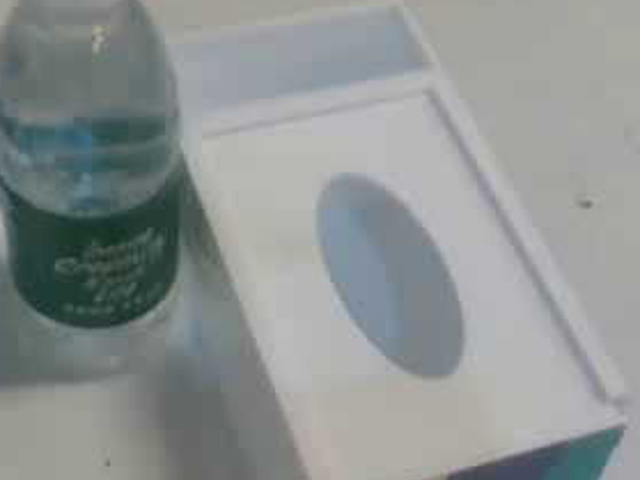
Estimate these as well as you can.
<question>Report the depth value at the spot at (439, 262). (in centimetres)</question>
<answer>46.9 cm</answer>
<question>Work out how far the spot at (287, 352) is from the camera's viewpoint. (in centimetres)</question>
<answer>43.9 cm</answer>
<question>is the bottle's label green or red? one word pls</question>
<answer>Green</answer>
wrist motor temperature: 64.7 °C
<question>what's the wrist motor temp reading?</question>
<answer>The wrist motor is at 64.7 °C.</answer>
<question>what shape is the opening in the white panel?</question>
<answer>It's an oval.</answer>
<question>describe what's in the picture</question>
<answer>A clear plastic bottle with a label stands on a pale surface next to a white box that has a hole in its top and an open compartment at one end.</answer>
